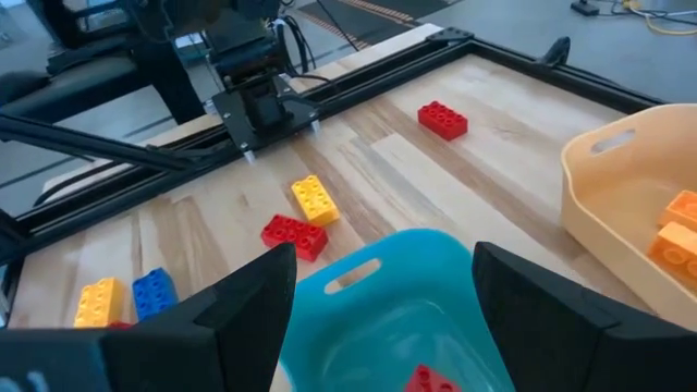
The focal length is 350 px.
1. If the gripper's lateral error is its position minus the blue block at (154, 288)'s, with rightward positive in the camera view, is that error negative or positive?
positive
2. If you swept your gaze across the photo from one side edge to the other, which edge, right or left, should you start from to reach the blue block at (154, 288) as early as possible?
left
3. As seen from the camera, a string stretched from the gripper to the red block at (284, 230) would run in which direction, left or right?
left
4. Is a leftward sweep from the image centre the one that risks meeting the orange bin at (627, 161)?
no
